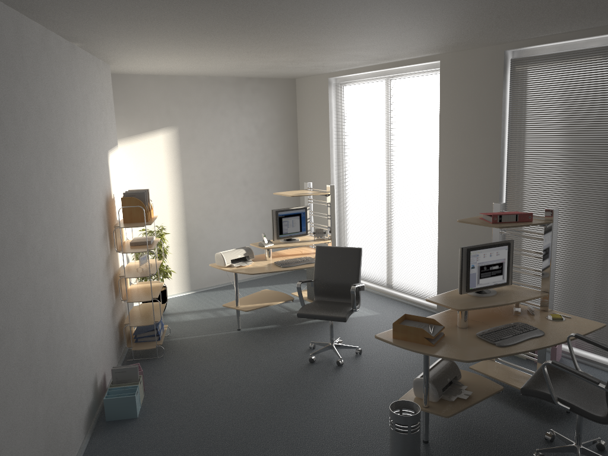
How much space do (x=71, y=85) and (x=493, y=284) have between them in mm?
3706

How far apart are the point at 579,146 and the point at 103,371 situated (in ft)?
15.4

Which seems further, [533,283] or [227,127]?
[227,127]

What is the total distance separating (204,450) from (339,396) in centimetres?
124

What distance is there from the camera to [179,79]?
6.99m

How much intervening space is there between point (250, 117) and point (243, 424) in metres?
4.77

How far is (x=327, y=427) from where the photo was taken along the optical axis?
401 cm

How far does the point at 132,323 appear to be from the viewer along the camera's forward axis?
5273 mm

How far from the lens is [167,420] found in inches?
165

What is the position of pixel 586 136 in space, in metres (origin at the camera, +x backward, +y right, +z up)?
(-4.70, 2.52, 0.82)

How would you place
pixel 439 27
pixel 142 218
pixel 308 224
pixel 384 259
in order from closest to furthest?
pixel 439 27 → pixel 142 218 → pixel 308 224 → pixel 384 259

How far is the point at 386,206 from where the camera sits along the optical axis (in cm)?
690

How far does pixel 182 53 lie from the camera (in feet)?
16.5

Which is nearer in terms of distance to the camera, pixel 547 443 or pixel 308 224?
pixel 547 443

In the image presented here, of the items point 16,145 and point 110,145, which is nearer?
point 16,145

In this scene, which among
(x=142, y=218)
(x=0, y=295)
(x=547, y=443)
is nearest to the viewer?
(x=0, y=295)

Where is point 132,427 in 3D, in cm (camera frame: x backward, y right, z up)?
(-412, -134, -156)

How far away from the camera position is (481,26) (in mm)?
4168

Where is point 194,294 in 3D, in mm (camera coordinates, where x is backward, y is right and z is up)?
(-7404, -1540, -939)

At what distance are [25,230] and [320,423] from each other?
2.51 m

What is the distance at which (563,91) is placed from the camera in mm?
4817

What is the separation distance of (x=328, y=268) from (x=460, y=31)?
8.20 feet

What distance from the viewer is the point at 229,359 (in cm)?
527
